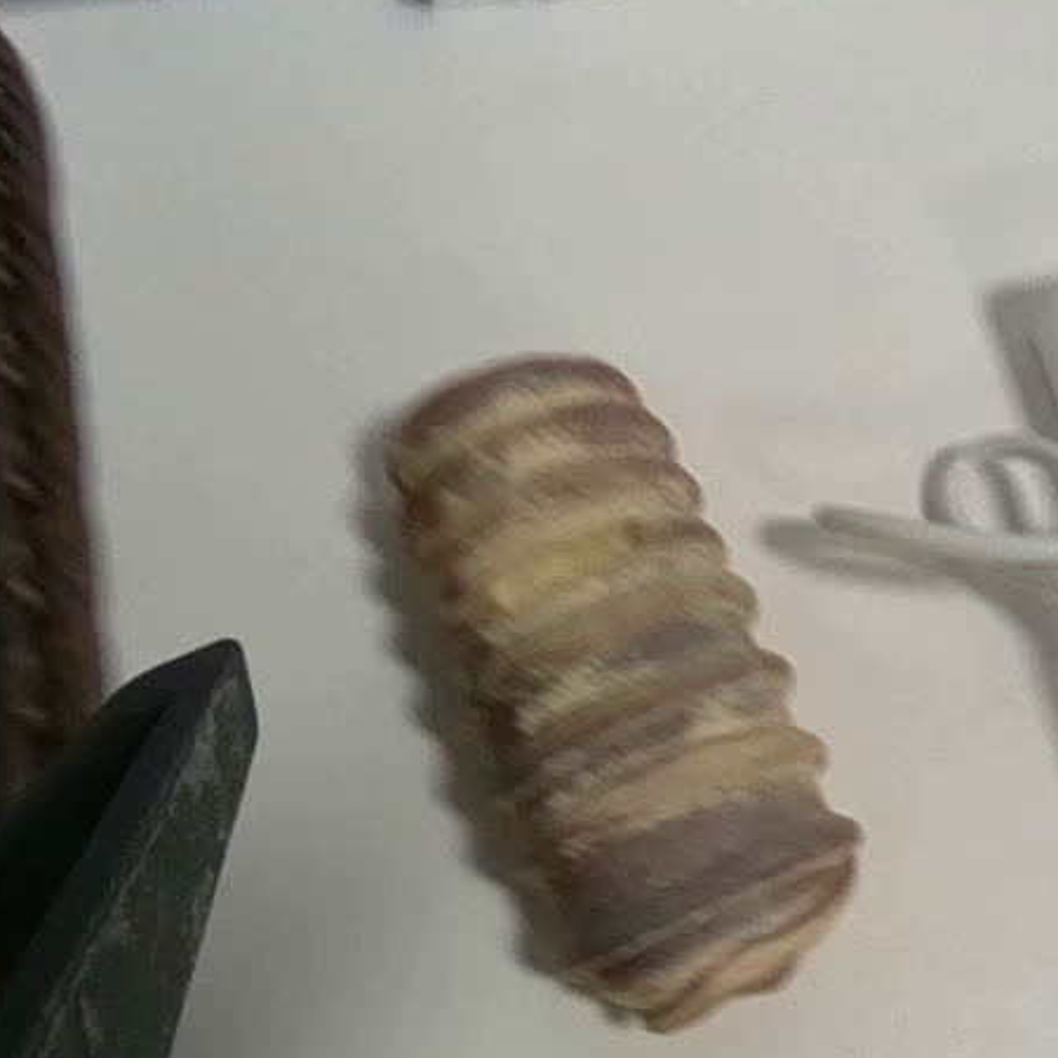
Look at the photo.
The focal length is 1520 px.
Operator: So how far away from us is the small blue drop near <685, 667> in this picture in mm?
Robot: no small blue drop visible
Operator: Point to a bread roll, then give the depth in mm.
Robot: <614, 687>, 313 mm
